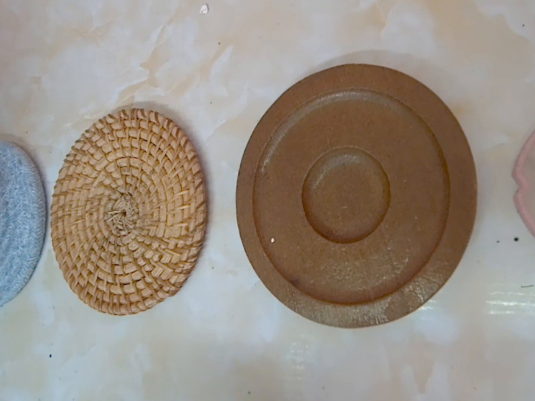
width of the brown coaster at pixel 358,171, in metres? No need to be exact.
0.11
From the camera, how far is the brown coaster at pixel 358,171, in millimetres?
187
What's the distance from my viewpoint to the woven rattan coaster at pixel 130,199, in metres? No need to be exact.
0.23
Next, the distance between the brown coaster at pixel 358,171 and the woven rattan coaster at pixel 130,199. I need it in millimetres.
129
